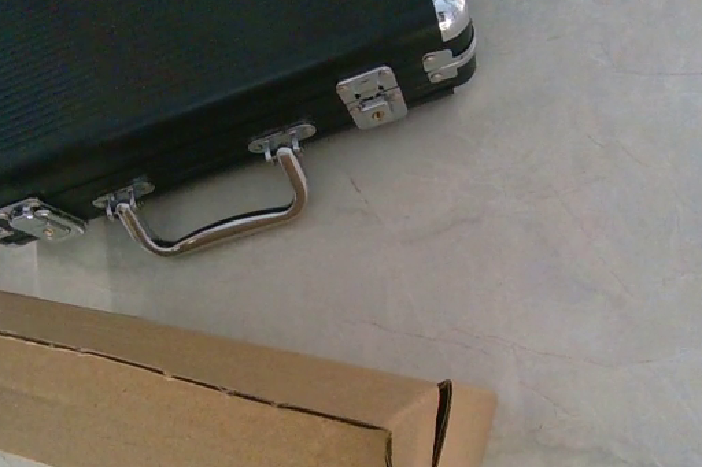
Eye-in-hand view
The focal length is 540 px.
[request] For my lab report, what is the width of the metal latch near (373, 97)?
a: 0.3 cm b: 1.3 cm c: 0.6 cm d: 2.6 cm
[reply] d: 2.6 cm
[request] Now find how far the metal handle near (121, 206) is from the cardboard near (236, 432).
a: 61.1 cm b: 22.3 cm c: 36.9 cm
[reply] b: 22.3 cm
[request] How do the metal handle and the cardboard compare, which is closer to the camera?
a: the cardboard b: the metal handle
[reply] a: the cardboard
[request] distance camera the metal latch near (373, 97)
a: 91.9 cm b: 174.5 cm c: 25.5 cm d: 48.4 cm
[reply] c: 25.5 cm
